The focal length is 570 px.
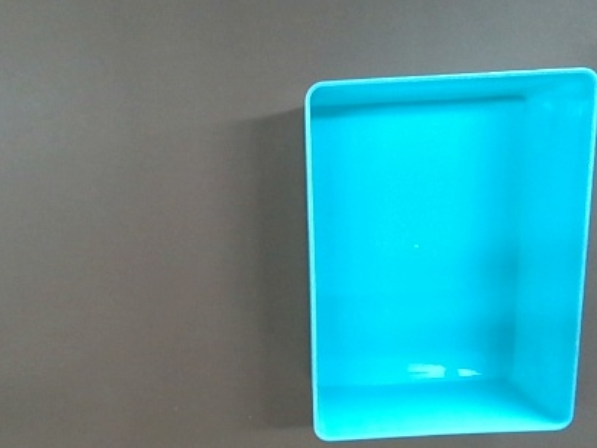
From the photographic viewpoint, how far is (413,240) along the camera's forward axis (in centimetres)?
61.0

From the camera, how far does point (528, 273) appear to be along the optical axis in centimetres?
60.5

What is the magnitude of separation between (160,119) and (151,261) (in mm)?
146

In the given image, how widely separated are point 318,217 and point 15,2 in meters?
0.368

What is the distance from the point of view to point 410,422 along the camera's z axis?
0.543 m

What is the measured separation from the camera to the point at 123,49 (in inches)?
22.08

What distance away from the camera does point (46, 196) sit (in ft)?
1.860

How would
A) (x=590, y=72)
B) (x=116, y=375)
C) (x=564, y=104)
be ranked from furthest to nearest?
(x=116, y=375) → (x=564, y=104) → (x=590, y=72)

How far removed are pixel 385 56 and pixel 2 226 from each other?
0.428 meters

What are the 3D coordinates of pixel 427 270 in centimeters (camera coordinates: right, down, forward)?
(13.6, 5.0, 61.5)

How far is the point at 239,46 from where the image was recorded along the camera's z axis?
572mm

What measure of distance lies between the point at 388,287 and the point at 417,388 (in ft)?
0.380

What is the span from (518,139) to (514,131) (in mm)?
10

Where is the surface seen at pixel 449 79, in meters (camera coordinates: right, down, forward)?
(0.126, -0.121, 0.507)

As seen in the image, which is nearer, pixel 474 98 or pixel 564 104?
pixel 564 104

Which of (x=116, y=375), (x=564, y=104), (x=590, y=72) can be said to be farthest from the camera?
(x=116, y=375)

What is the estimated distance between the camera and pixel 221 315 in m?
0.598

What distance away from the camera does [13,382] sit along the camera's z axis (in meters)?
0.582

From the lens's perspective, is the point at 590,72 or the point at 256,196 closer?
the point at 590,72

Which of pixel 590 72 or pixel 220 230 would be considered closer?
pixel 590 72

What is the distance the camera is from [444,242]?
613 mm

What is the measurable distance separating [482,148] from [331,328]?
0.241 m

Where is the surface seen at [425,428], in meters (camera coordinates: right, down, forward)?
(0.119, 0.193, 0.533)
